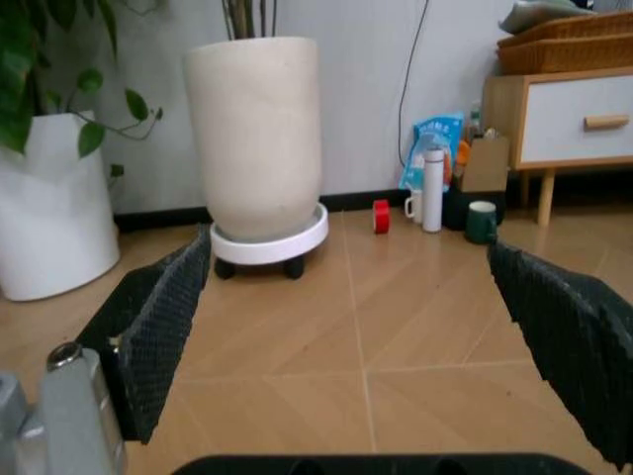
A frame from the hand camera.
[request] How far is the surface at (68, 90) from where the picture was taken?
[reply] Approximately 4.4 ft
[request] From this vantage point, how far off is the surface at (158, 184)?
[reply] Approximately 4.7 ft
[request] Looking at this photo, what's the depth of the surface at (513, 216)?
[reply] Approximately 4.0 ft
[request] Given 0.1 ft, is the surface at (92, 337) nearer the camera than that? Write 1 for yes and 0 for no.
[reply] 0
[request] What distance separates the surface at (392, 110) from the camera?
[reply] Approximately 4.4 ft
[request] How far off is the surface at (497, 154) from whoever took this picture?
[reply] Approximately 3.5 ft
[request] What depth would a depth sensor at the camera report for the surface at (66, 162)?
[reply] Approximately 3.2 ft
